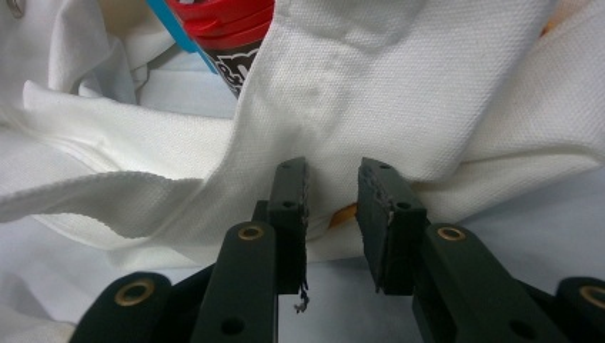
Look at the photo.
The distance separating the spot at x=211, y=173 and the bag at x=398, y=92 is roughly 0.06 m.
Comparing the spot at x=166, y=256 with the spot at x=431, y=202, the object at greater depth is the spot at x=166, y=256.
The distance from the camera to the spot at x=478, y=182 is 0.09 m.
Measured from the camera, the bag at x=398, y=92 is 0.09 m away.
